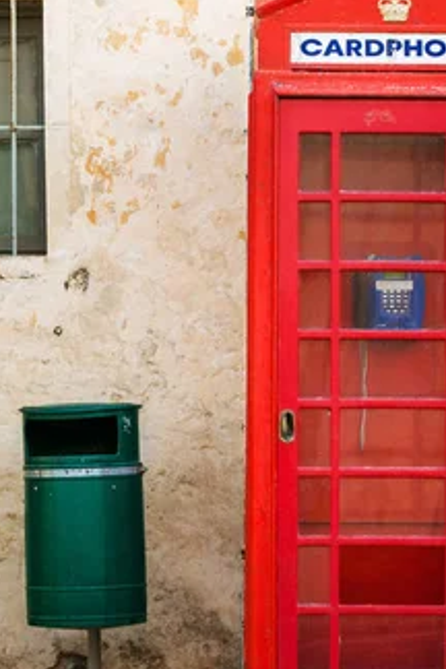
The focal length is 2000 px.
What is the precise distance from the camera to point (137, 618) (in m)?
8.29

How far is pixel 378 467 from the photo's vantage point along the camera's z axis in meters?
8.08

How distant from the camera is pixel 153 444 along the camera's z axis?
905 cm

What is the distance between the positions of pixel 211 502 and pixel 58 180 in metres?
1.61

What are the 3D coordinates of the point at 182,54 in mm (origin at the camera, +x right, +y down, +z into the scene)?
(-182, -1263, 9007)

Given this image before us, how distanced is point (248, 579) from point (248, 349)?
0.92 meters

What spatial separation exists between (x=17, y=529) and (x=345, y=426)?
1.79 m

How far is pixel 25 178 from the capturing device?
9.27m

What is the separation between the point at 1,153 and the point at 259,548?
243 cm

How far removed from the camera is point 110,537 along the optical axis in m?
8.24

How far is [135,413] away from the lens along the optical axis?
8.41 m

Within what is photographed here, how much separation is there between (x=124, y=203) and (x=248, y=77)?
0.80 m

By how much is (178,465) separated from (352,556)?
1254 mm

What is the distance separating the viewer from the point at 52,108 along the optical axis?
905cm

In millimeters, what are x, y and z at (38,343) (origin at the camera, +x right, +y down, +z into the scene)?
(-837, 42, 9060)

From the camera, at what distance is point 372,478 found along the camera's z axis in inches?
318

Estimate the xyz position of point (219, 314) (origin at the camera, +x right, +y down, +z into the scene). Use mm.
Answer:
(-14, -89, 9024)

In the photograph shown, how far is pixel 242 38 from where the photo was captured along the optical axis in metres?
9.01
